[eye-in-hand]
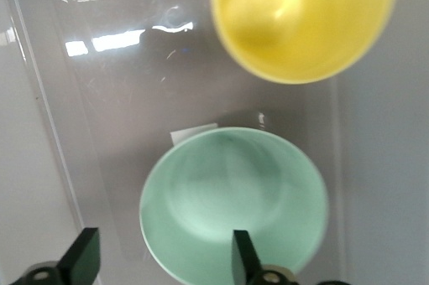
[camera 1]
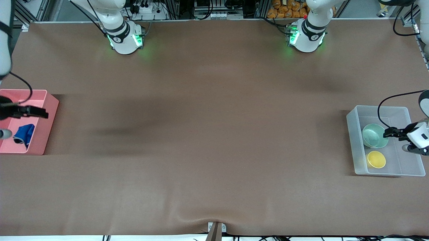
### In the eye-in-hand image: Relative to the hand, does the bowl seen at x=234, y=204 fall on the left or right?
right

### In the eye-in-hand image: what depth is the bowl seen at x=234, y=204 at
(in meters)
0.264 meters

